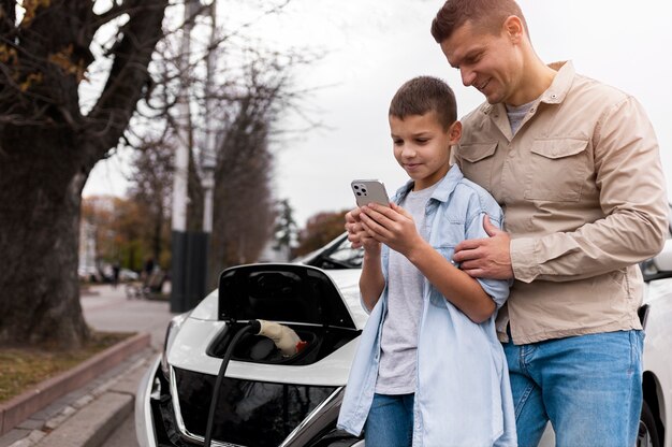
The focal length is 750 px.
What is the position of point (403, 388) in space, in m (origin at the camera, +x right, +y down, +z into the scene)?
(0.19, 0.46, 2.08)

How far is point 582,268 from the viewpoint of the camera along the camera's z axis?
1928 millimetres

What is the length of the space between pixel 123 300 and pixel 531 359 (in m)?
25.7

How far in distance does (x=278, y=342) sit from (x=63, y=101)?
5.25 meters

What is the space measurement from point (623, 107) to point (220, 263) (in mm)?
30385

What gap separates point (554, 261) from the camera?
194 cm

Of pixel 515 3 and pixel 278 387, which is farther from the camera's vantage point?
pixel 278 387

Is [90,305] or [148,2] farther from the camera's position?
[90,305]

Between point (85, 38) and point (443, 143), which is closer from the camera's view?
point (443, 143)

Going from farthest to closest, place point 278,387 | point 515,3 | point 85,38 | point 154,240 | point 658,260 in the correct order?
point 154,240
point 85,38
point 658,260
point 278,387
point 515,3

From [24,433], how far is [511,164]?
3948 mm

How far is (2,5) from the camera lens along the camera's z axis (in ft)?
20.7

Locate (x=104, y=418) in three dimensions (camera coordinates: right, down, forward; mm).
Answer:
(-1702, 1433, 5508)

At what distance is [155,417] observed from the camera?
3.47 meters

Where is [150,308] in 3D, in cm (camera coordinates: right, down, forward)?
(-508, 234, 2055)

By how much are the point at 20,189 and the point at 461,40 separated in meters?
7.02

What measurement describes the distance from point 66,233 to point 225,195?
1914cm

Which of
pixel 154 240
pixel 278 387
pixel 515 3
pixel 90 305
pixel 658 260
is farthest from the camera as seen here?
pixel 154 240

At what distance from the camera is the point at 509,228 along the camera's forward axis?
7.01 ft

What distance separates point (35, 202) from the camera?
26.5 feet

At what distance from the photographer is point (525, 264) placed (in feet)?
6.44

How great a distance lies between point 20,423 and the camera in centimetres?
504

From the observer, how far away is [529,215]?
6.84 ft
